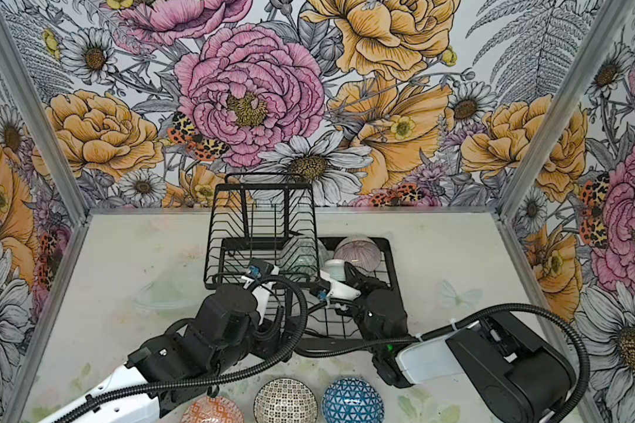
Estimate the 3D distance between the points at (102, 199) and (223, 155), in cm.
38.4
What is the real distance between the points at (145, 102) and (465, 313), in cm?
88.4
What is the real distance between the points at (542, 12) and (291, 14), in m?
0.497
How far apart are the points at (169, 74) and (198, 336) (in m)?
0.662
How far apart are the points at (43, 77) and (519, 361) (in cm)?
105.0
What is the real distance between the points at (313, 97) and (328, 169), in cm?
21.1
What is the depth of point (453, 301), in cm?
104.9
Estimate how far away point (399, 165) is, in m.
1.163
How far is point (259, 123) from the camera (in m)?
1.074
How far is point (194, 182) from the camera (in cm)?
120.9
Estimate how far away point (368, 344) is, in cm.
80.1
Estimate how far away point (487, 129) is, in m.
1.087
